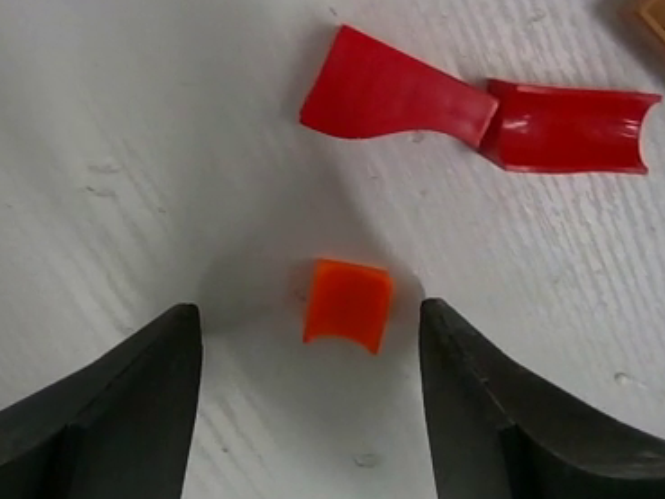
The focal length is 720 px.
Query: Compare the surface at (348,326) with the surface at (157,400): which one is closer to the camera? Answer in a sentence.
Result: Pretty sure it's the surface at (157,400).
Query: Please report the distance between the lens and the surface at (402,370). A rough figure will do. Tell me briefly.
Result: 159 mm.
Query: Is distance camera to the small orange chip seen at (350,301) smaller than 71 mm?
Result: no
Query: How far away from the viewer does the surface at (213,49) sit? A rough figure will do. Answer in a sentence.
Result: Its depth is about 137 mm.
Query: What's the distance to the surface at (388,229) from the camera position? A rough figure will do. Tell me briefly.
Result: About 149 mm from the camera.
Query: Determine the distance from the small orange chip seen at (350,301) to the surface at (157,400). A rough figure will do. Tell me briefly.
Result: Straight line: 51 mm.
